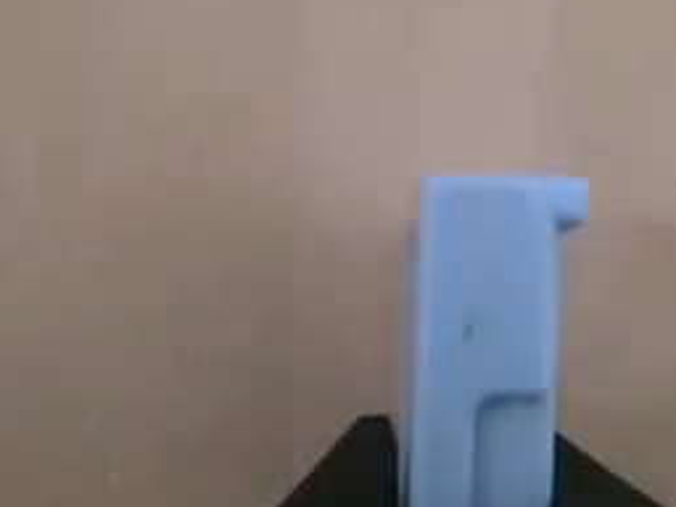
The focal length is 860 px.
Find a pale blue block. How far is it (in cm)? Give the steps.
Location: (476, 410)
Endpoints: (399, 474), (551, 488)
Size in pixels = sqrt((551 - 399)^2 + (488 - 474)^2) = 153 px
Real size: about 1.5 cm
Distance from the camera = focal length * real size / size in pixels = 860 * 1.5 / 153 = 8.4 cm
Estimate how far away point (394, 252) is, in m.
0.120
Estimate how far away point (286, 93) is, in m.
0.119
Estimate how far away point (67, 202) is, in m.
0.115
